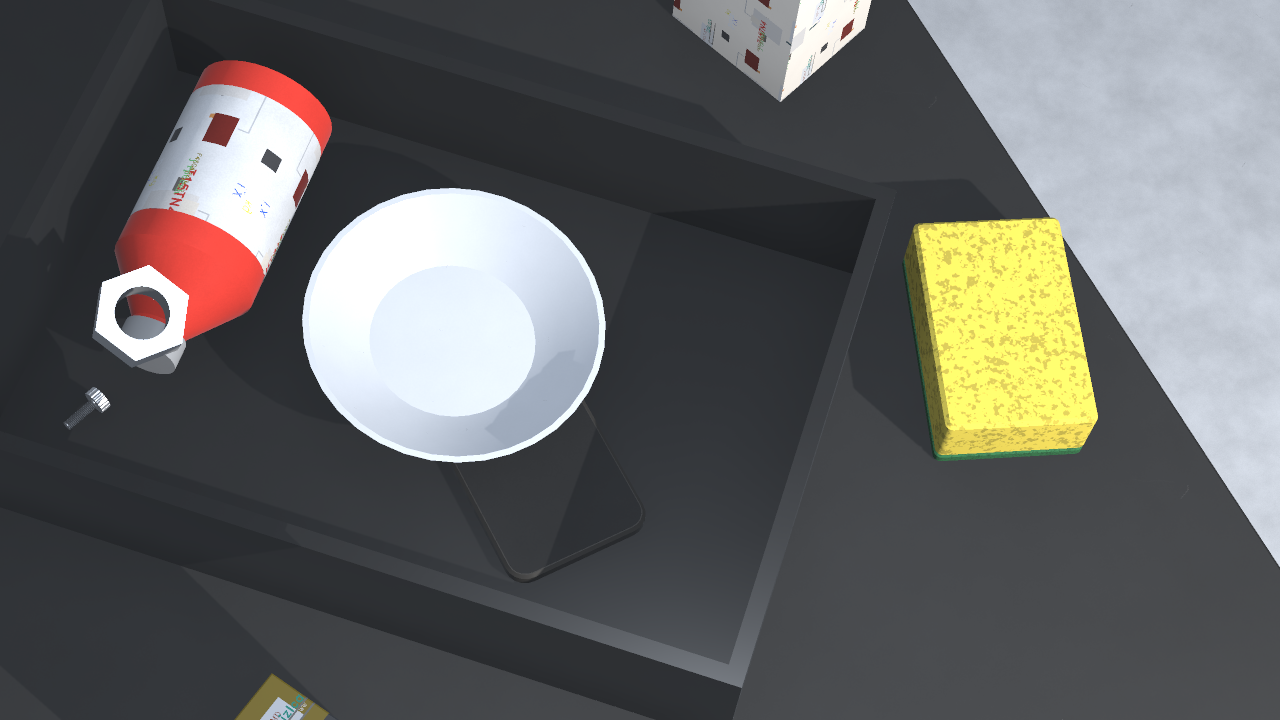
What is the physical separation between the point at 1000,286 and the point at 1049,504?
107 mm

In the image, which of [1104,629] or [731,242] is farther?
[731,242]

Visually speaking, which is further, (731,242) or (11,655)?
(731,242)

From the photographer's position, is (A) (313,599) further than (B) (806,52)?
No

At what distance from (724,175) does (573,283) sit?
0.294ft

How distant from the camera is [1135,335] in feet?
6.676

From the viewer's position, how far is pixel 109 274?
1.081 metres

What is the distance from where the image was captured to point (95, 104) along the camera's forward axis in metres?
1.041

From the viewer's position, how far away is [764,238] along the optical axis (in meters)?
1.102

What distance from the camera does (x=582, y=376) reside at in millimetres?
1038

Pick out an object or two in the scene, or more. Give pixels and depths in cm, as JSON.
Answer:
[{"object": "plate", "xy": [453, 325], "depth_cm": 106.0}, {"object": "bolt", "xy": [92, 403], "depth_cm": 104.0}]

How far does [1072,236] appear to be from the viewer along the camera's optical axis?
208.0cm

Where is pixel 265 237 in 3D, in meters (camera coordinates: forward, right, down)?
(1.041, -0.177, -0.058)

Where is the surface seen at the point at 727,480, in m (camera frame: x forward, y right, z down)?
(1.048, 0.042, 0.057)

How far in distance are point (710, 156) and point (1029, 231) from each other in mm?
163

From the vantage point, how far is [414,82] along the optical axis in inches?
42.45

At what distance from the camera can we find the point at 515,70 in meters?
1.154

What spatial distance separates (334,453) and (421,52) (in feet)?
0.649
